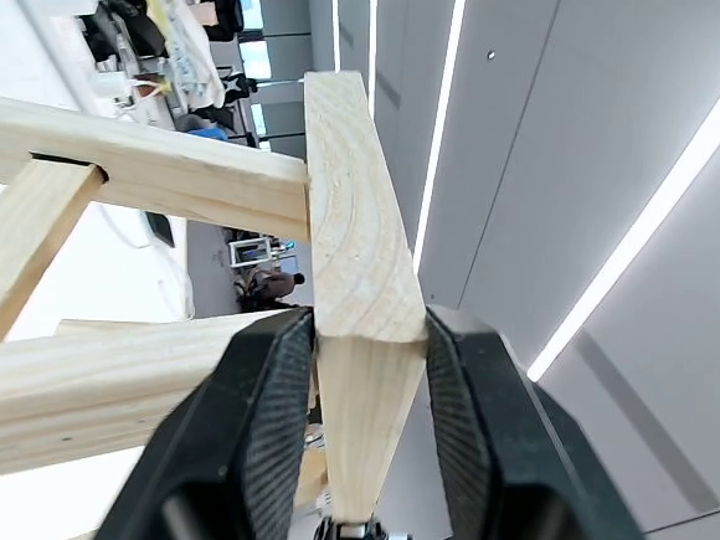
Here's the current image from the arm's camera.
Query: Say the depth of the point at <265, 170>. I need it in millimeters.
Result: It's about 141 millimeters away.
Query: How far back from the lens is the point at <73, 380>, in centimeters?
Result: Around 9.0 centimeters.
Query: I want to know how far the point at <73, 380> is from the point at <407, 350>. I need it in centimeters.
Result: About 8.1 centimeters, straight-line.
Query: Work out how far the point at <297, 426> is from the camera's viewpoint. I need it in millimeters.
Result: It's 78 millimeters away.
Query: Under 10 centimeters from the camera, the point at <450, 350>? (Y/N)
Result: Y
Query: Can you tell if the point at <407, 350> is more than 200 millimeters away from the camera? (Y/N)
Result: N
